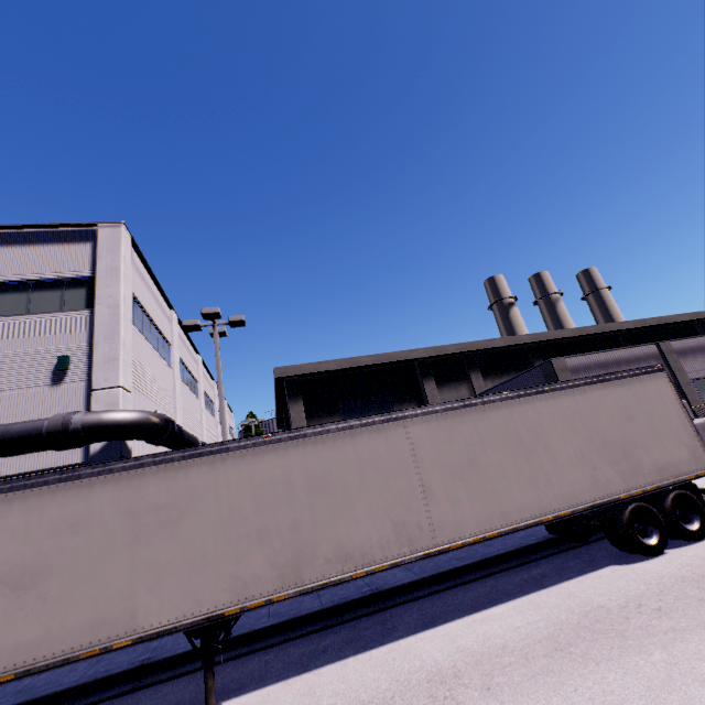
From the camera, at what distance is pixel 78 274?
1438cm

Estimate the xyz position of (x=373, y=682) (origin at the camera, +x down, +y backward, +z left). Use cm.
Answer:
(498, -532, -32)

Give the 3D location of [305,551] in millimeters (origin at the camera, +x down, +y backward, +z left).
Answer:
(3580, -6348, 843)

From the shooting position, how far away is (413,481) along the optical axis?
23.5 feet

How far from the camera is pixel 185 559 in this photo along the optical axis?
5.97 meters

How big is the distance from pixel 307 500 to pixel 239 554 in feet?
4.70

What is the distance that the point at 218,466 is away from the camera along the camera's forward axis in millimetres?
6578

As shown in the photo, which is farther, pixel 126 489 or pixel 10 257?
pixel 10 257

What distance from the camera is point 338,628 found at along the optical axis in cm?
752

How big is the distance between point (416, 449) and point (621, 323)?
3371cm

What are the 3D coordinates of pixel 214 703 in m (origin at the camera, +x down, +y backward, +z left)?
(5.49, -5.52, 2.16)

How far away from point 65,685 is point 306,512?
19.5 ft

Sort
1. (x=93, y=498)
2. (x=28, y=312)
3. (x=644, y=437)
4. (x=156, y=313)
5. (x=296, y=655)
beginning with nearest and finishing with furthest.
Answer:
(x=93, y=498)
(x=296, y=655)
(x=644, y=437)
(x=28, y=312)
(x=156, y=313)

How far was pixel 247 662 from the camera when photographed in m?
6.87

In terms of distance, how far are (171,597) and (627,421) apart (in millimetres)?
10404

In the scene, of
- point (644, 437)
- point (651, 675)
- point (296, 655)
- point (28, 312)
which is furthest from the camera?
point (28, 312)

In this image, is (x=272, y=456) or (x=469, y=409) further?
(x=469, y=409)

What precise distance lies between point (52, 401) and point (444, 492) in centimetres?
1369

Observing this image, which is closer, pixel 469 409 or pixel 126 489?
pixel 126 489

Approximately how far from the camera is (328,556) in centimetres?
639

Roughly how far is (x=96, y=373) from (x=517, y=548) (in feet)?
48.9

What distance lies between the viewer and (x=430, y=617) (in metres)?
7.09

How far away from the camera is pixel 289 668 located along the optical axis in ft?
20.7
